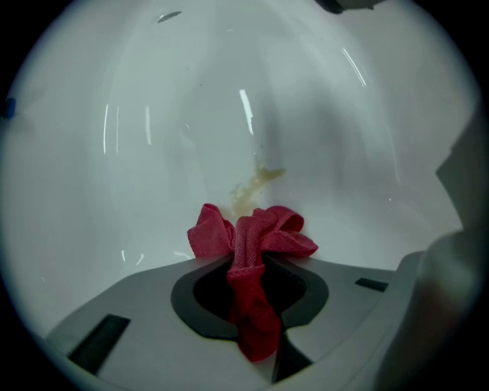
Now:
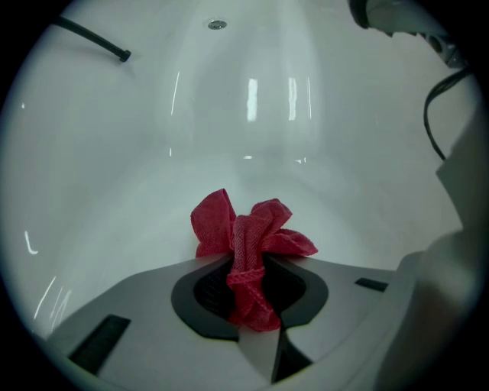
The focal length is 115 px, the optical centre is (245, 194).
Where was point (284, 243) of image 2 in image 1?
on the gripper
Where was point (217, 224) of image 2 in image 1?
moved
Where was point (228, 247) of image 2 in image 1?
on the gripper
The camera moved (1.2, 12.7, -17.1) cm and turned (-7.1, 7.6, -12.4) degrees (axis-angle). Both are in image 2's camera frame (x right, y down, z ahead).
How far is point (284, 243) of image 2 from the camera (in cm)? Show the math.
Same point in image 1: it moves with the camera, so can't triangulate
Estimated depth ~ 8.7 cm
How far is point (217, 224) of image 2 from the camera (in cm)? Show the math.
Same point in image 1: it moved, so can't triangulate
Estimated depth ~ 11.1 cm
